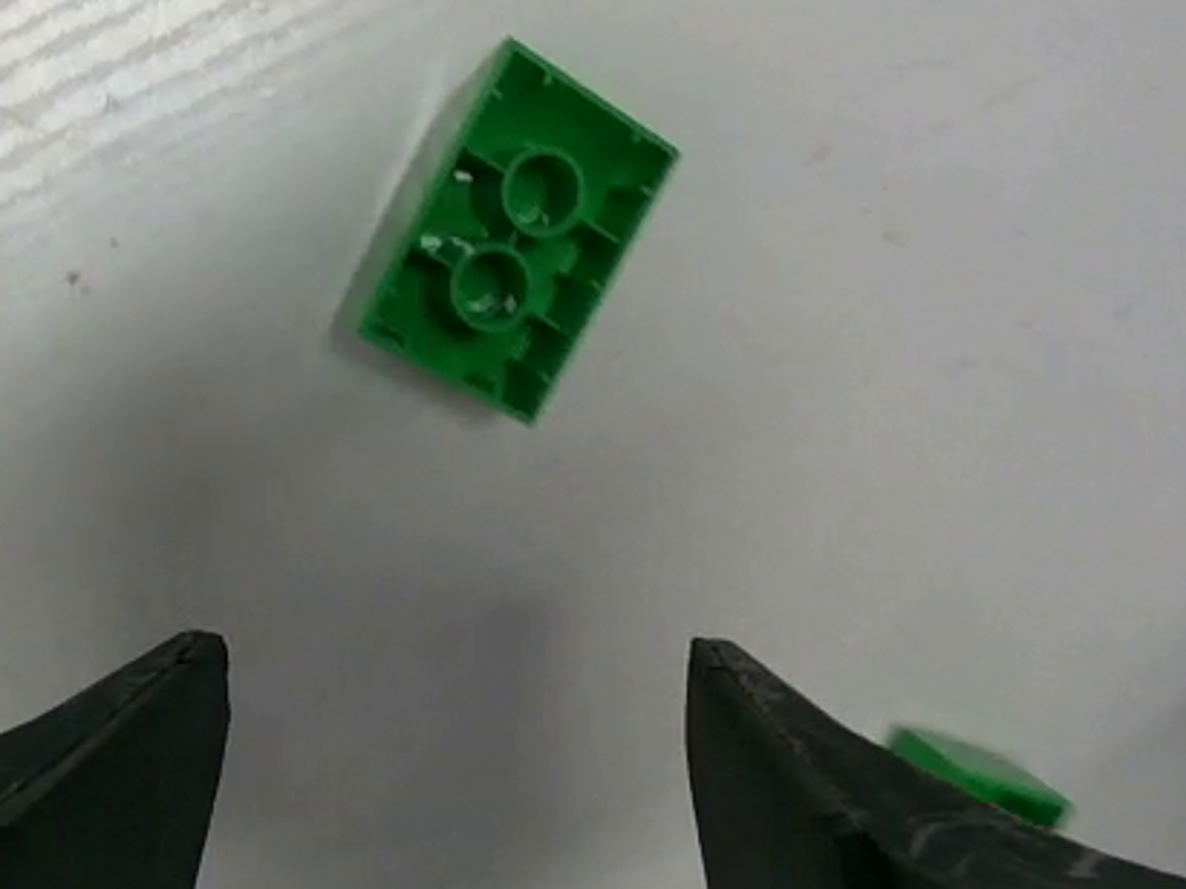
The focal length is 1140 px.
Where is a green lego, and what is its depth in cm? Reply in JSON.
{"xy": [497, 278], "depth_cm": 17.7}
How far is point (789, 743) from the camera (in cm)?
10.4
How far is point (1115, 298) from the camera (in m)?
0.235
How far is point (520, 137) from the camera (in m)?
0.173
